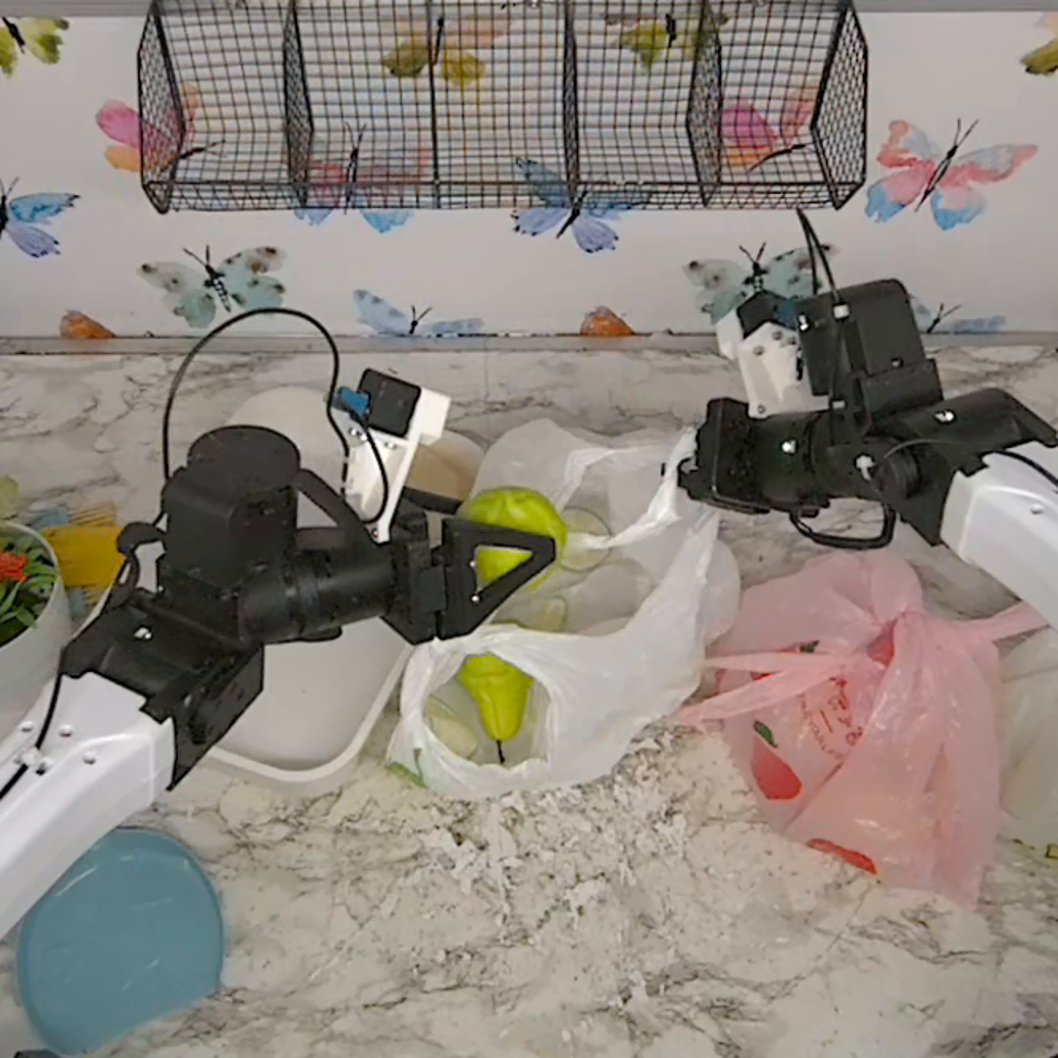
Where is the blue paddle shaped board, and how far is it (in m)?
(162, 925), 0.862 m
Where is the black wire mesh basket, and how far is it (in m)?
(242, 83), 1.001 m
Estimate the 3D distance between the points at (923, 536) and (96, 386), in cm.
85.2
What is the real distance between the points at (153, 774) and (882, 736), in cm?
50.1
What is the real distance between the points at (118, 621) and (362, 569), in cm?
13.5
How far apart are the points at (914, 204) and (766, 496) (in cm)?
51.6
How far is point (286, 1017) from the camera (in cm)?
82.7
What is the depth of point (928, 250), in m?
1.177
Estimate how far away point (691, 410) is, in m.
1.184
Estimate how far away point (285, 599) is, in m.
0.649
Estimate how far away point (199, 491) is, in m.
0.589
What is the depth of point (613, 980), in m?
0.843
